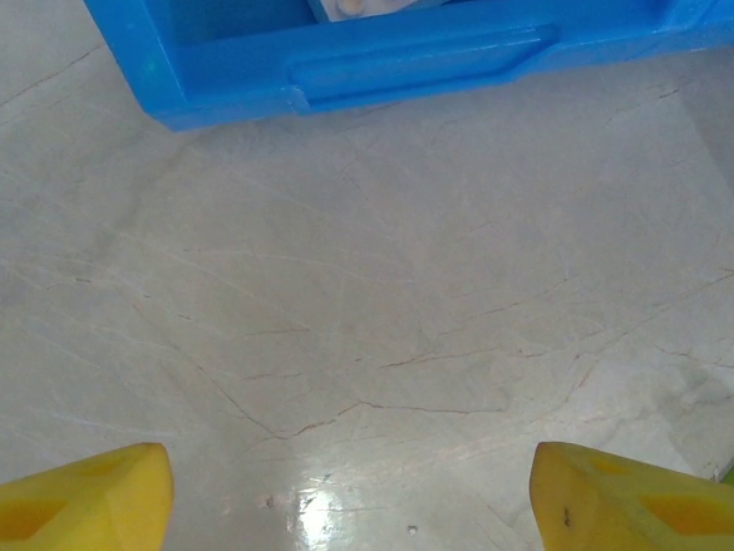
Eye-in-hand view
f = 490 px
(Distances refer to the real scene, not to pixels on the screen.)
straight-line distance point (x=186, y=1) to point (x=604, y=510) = 7.5 in.
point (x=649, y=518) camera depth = 2.5 in.
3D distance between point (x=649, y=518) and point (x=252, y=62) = 4.9 in.
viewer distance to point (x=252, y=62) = 4.9 in.
